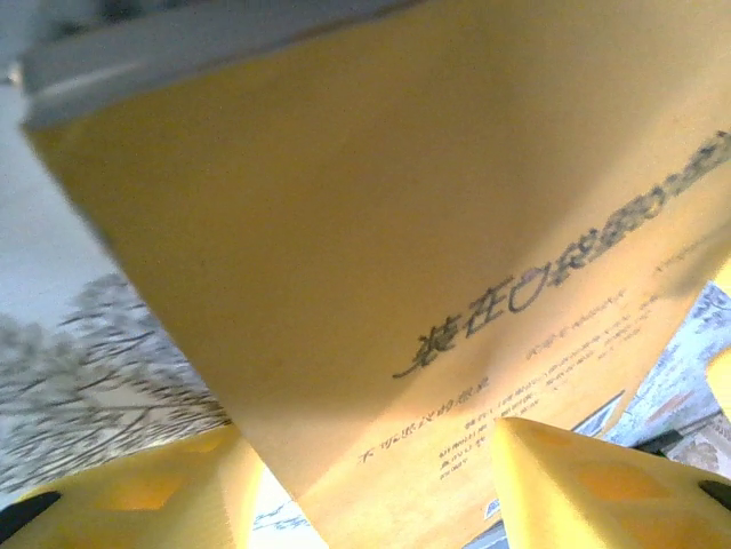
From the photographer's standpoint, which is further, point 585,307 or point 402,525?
point 402,525

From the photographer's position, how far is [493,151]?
0.061 m

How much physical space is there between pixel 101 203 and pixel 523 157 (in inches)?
2.12

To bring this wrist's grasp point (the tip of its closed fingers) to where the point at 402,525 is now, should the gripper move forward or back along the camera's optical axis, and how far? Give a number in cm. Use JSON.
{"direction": "forward", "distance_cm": 4.2}

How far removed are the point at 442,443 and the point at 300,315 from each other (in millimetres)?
67

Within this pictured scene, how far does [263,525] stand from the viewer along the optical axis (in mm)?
123

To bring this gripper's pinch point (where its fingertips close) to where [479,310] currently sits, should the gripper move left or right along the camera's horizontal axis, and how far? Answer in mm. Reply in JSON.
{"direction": "right", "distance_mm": 18}

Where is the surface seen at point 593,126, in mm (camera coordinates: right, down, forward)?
(34, -23, 67)

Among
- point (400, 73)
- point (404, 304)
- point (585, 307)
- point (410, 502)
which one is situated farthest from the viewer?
point (410, 502)

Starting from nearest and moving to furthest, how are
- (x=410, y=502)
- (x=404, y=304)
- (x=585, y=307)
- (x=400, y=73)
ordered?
(x=400, y=73)
(x=404, y=304)
(x=585, y=307)
(x=410, y=502)

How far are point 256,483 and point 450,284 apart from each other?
0.186ft

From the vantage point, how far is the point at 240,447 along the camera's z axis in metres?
0.080

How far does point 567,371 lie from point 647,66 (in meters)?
0.087

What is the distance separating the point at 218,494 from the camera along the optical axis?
6.9 centimetres

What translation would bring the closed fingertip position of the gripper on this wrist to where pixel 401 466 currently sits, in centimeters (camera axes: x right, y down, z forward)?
(0.6, 1.2, 1.3)

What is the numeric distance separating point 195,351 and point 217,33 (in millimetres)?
38

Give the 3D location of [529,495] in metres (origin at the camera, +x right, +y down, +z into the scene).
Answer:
(0.026, 0.036, 0.073)

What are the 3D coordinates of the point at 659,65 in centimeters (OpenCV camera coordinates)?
(4.3, -3.1, 6.6)

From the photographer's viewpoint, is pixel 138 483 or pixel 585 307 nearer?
pixel 138 483

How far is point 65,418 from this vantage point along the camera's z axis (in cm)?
6.6

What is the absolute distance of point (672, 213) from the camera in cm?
10.0

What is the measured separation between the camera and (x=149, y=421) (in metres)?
0.076

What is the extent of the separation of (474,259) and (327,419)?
3.8cm

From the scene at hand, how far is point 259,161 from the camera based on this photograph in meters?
0.048

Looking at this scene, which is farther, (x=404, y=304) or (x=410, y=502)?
(x=410, y=502)

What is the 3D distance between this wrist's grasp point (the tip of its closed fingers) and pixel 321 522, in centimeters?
3.0

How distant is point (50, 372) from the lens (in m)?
0.060
